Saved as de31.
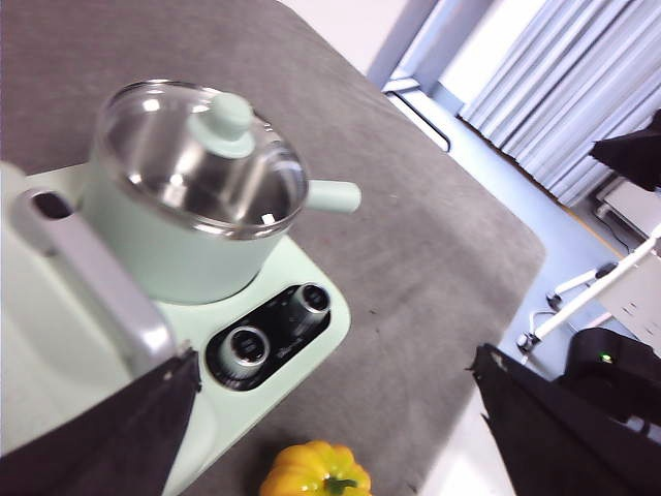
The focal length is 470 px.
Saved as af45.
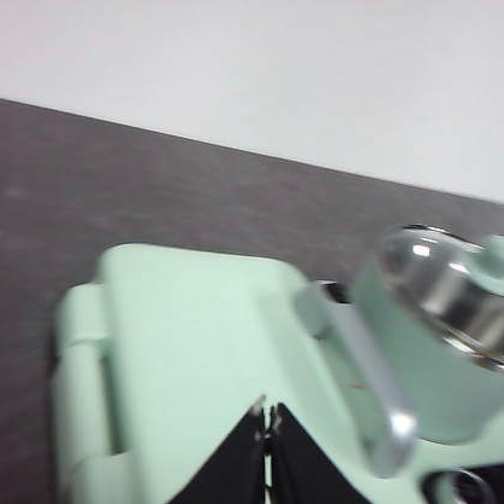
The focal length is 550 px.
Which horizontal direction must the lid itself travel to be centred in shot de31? Right
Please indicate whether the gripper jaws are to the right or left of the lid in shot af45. Left
